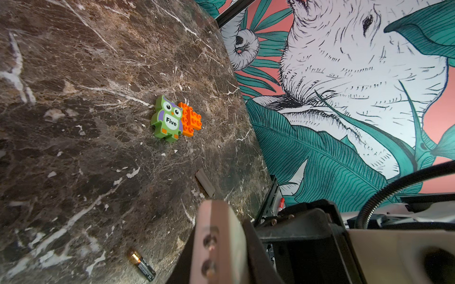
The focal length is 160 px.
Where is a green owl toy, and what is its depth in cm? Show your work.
Pixel: (166, 117)
Edge pixels: (152, 115), (181, 123)
Apparent size = sqrt((181 - 152)^2 + (123 - 115)^2) = 30 px
Actual size: about 5.1 cm
Depth = focal length * actual size / apparent size = 160 * 5.1 / 30 = 27.2 cm
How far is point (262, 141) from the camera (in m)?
0.759
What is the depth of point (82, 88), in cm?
19.8
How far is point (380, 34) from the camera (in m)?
0.522
